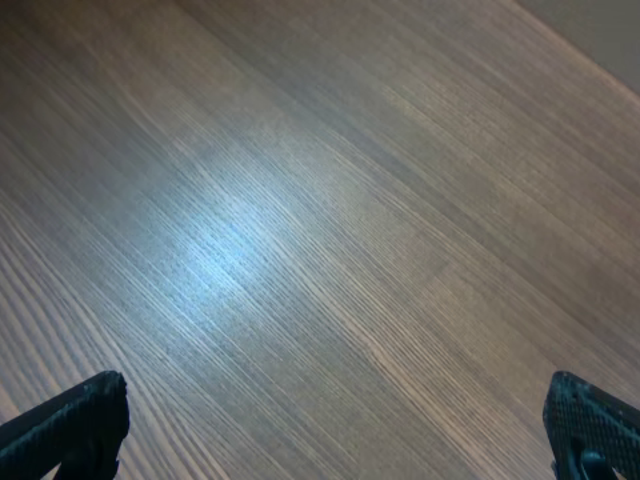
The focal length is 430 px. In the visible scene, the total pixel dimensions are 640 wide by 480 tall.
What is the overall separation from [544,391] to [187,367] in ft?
0.862

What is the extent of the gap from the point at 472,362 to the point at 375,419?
85mm

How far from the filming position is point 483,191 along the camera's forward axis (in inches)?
14.65

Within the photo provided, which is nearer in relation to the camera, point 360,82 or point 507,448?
point 507,448

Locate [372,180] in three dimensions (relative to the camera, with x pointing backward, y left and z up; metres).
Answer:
(-0.369, -0.045, 0.051)

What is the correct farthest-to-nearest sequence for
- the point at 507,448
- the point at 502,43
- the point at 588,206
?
the point at 502,43 → the point at 588,206 → the point at 507,448

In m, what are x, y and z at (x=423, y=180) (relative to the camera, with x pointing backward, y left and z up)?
(-0.372, -0.090, 0.051)

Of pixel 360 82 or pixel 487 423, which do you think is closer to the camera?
pixel 487 423

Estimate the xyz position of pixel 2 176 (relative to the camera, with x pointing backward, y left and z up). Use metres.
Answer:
(-0.351, 0.251, 0.050)

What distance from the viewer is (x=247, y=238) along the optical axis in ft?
1.129

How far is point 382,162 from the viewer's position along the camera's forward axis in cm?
37.6

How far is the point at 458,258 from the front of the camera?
349mm

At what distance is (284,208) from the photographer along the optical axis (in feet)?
1.165

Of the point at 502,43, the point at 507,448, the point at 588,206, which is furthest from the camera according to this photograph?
the point at 502,43

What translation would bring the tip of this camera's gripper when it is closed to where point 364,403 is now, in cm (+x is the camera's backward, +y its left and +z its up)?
(-21.0, -2.8, -8.2)

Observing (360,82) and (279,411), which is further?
(360,82)

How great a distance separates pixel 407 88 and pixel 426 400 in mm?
277

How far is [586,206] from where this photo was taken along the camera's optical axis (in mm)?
372

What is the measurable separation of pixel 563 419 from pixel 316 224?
27.6 cm

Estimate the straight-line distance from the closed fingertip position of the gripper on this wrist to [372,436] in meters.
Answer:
0.230

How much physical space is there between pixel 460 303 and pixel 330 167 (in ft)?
0.510

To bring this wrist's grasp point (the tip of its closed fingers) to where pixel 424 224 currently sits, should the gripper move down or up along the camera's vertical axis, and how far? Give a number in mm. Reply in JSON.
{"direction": "up", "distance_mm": 47}

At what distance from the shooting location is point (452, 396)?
31.0 cm

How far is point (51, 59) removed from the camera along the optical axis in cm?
39.3

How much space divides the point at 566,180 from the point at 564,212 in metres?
0.033

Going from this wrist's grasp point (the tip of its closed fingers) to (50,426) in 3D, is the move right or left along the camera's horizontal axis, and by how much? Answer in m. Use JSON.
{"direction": "left", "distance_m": 0.048}

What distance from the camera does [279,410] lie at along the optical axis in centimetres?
30.1
